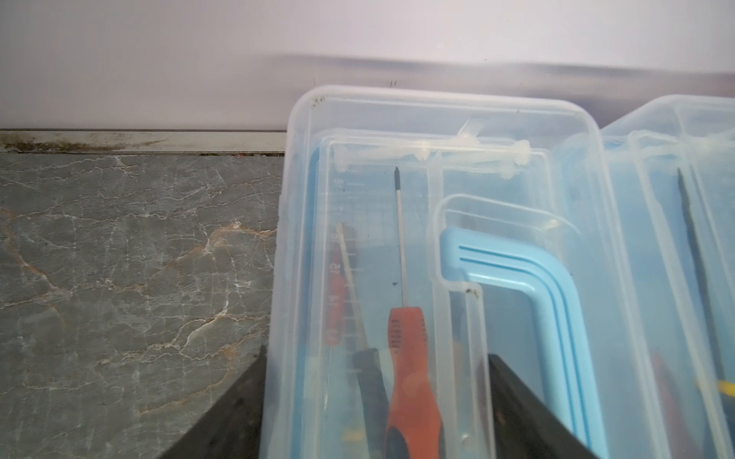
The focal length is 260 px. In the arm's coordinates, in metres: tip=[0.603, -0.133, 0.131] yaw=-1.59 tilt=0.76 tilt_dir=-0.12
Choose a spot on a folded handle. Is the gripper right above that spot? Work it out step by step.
Folded handle: pixel (516, 265)
Spot straight below the gripper: (355, 338)
Error right in the picture ≈ 0.057 m
Error up in the picture ≈ 0.036 m
Picture right, in the arm's axes = (cos(yaw), sin(yaw)) = (cos(-1.59), sin(-1.59)) = (-0.019, -1.000)
Picture up, in the arm's axes = (-sin(yaw), cos(yaw)) = (1.000, -0.019)
Move = error right × picture right + error up × picture up = 0.057 × (-0.019, -1.000) + 0.036 × (1.000, -0.019) = (0.035, -0.058) m
New position = tip + move = (0.603, -0.133) + (0.035, -0.058) = (0.638, -0.191) m
Length of the move = √(0.035² + (-0.058)²) = 0.068 m
Lined up (within 0.02 m)? 0.068 ≥ 0.02, so no
